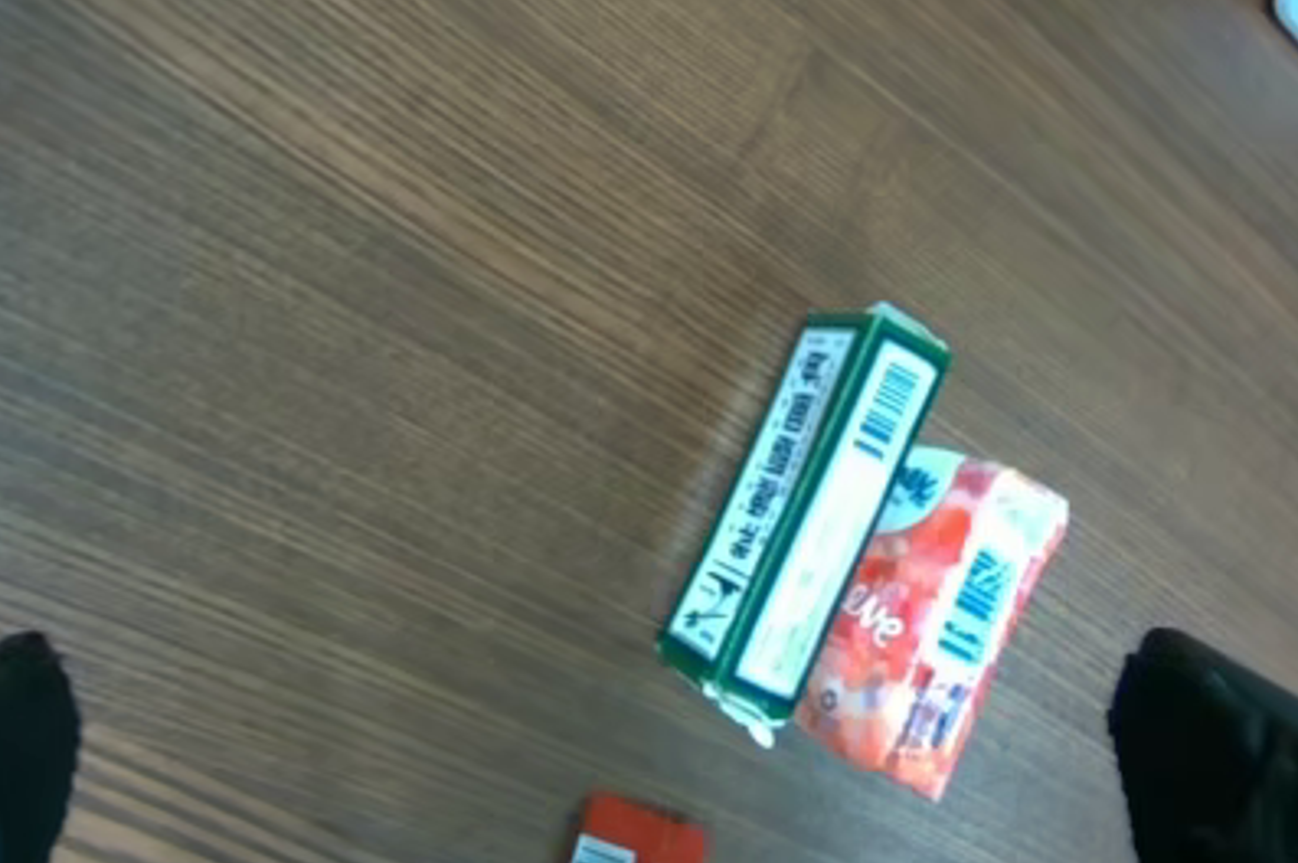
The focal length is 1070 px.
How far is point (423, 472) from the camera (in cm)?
24.0
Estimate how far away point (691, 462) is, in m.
0.266
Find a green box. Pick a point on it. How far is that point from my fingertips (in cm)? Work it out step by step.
Where the fingertips would meet: pixel (590, 692), depth ≈ 9.5 cm
Green box: pixel (864, 374), depth ≈ 24.5 cm
Forward = object depth - fingertip depth = 24.5 - 9.5 = 15.0 cm
Right of the fingertips ≈ 6.2 cm
Down from the fingertips ≈ -2.0 cm
Total distance = √(forward² + right² + down²) = √(15.0² + 6.2² + (-2.0)²) = 16.4 cm
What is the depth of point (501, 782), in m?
0.248
